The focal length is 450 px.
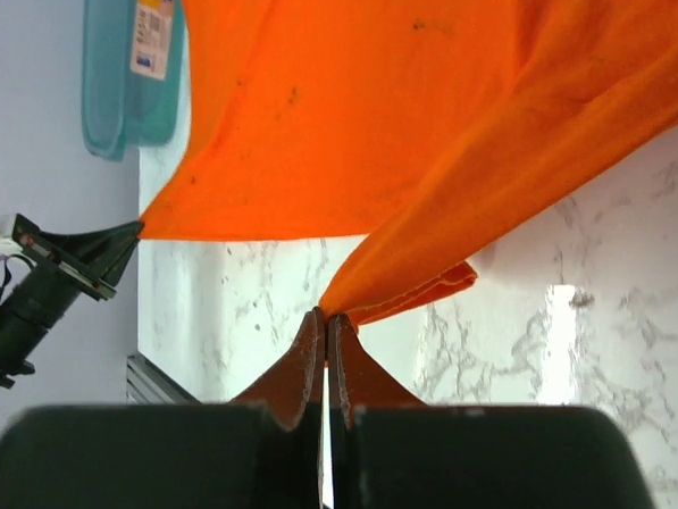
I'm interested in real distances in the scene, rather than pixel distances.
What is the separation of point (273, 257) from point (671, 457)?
35.3 cm

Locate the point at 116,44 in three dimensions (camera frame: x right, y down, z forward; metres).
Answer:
(-0.376, -0.353, 0.743)

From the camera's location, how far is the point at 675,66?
189mm

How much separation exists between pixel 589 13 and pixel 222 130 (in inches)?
14.28

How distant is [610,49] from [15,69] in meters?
0.828

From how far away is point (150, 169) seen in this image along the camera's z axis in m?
0.737

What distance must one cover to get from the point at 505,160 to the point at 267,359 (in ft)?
1.122

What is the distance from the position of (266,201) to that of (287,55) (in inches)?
5.32

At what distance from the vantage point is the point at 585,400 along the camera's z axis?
0.236 metres

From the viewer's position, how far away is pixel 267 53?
1.396 feet

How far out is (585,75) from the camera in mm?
212

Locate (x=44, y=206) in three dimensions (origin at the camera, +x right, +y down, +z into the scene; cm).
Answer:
(-49.8, -8.2, 74.0)

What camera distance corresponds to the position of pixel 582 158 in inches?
7.89

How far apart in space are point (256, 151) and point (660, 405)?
0.376 m

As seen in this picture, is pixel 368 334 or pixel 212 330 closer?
pixel 368 334

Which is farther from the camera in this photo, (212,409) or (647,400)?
(647,400)

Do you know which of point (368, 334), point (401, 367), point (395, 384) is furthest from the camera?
point (368, 334)

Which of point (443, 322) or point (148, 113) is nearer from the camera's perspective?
point (443, 322)

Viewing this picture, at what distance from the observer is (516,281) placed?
0.869 ft

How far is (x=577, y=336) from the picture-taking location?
239mm

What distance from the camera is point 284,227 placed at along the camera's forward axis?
425 millimetres

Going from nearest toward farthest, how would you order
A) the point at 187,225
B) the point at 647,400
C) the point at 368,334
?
the point at 647,400 → the point at 368,334 → the point at 187,225

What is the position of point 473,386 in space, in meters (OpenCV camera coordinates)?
(0.087, 0.086, 0.287)
